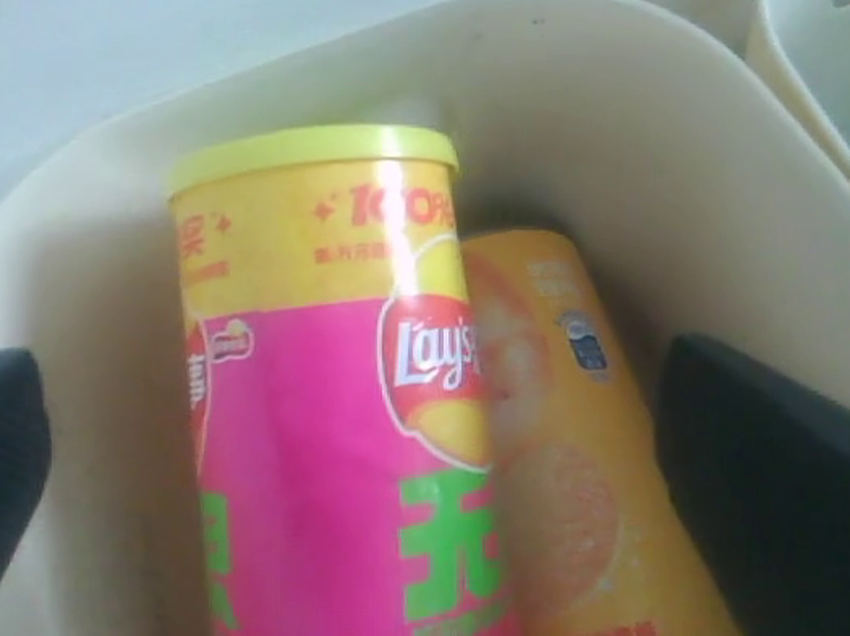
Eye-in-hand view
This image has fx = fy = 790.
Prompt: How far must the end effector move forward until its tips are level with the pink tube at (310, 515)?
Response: Projected onto the approach axis, the distance from the fingertips to the pink tube at (310, 515) comes to 2.1 cm.

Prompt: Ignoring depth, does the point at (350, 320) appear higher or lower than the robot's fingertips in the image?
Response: In the image, the point at (350, 320) appears higher than the robot's fingertips.

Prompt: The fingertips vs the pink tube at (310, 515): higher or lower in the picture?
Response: In the picture, the fingertips appear higher than the pink tube at (310, 515).

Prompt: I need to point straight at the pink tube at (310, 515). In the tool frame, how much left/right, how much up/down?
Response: In the end effector's frame, pointing the fingers straight at the pink tube at (310, 515) calls for a shift of 1.0 cm to the left and 3.4 cm down.

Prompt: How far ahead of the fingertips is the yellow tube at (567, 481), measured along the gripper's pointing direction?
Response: To be level with the yellow tube at (567, 481), the gripper must still advance 6.2 cm.

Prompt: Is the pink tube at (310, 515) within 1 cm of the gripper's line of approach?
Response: No

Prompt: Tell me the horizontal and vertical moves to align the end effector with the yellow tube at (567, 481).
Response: To center the yellow tube at (567, 481) on the tool axis, the gripper moves 5.1 cm to the right and 5.8 cm down.

